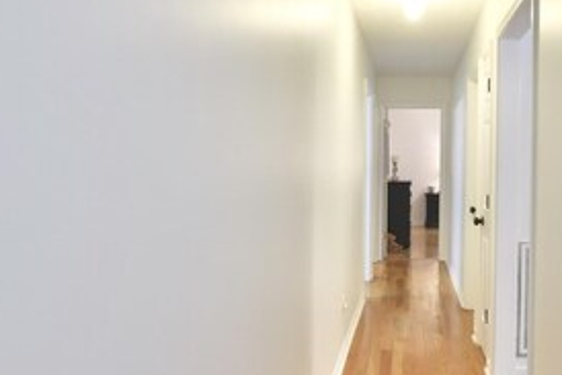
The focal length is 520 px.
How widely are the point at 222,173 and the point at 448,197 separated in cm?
499

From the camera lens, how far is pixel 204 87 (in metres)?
1.11

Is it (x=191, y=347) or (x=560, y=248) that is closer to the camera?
(x=191, y=347)

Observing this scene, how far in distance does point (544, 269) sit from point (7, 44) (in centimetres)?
173

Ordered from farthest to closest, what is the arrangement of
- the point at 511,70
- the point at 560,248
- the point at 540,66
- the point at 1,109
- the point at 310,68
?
1. the point at 511,70
2. the point at 310,68
3. the point at 540,66
4. the point at 560,248
5. the point at 1,109

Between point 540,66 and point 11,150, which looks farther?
point 540,66

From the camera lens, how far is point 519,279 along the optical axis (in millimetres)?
2827

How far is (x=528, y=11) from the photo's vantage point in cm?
222

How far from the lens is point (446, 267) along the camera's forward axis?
5970 mm

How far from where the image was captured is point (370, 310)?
4.49 meters

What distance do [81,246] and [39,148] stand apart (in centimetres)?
15

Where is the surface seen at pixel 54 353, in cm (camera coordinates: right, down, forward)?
(-26, 20, 70)

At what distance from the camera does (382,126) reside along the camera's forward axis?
6.37m

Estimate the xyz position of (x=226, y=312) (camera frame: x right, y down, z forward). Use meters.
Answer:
(-0.10, 0.28, 1.24)

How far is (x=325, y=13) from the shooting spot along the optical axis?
2.53 metres

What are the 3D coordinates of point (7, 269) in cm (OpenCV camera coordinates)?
(-27, 9, 63)

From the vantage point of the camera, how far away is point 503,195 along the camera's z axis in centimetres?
277

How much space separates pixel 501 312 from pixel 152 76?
255 centimetres

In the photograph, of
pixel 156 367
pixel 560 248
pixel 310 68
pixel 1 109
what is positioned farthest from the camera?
pixel 310 68

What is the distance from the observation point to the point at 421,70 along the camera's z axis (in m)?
5.70

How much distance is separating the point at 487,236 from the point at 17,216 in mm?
3161

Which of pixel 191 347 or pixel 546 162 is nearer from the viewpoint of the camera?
pixel 191 347

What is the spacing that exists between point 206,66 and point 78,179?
45 centimetres
